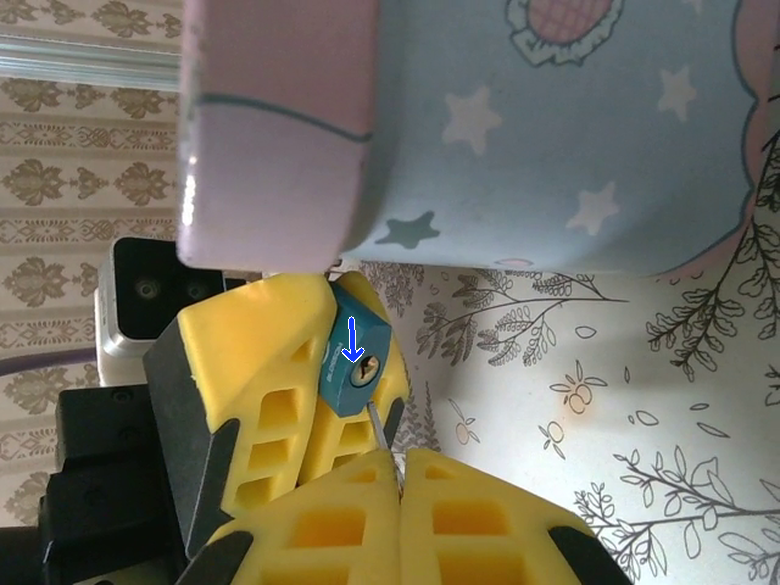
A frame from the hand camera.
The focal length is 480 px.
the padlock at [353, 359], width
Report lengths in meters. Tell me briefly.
Somewhere near 0.014 meters.
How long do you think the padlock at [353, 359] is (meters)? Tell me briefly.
Probably 0.027 meters.
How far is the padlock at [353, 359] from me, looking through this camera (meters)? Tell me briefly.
It's roughly 0.106 meters from the lens.
